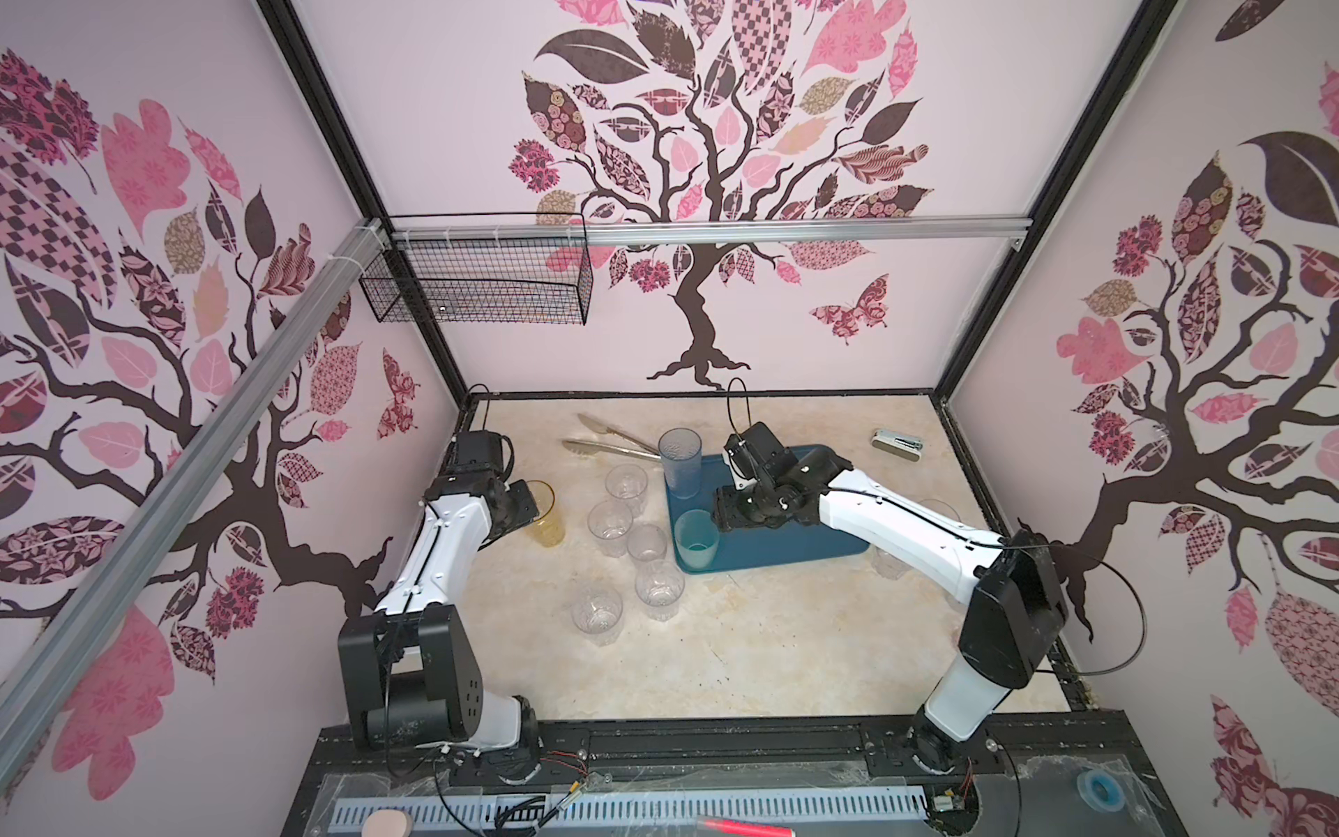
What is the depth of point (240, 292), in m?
0.645
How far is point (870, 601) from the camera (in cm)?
91.0
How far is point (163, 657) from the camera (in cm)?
55.3
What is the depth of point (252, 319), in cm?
66.2
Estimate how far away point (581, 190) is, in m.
0.896
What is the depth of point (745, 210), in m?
0.939
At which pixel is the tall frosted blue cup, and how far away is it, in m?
(681, 448), 1.012 m
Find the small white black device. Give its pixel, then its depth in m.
(909, 448), 1.107 m
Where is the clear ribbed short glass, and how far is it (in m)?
(597, 611), 0.886 m
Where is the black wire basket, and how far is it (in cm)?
(538, 282), 82.2 cm
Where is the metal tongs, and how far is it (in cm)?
(617, 441), 113.7 cm
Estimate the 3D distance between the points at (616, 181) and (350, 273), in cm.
46.2
